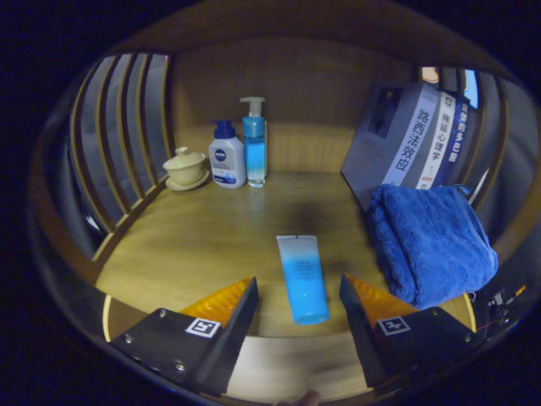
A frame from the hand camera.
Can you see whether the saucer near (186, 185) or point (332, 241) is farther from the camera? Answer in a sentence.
The saucer near (186, 185) is the more distant one.
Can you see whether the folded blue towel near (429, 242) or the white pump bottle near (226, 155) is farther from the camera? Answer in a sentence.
The white pump bottle is the more distant one.
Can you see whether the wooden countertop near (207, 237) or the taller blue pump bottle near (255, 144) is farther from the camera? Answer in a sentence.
The taller blue pump bottle is the more distant one.
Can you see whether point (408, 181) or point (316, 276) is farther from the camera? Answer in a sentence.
Point (408, 181) is the more distant one.
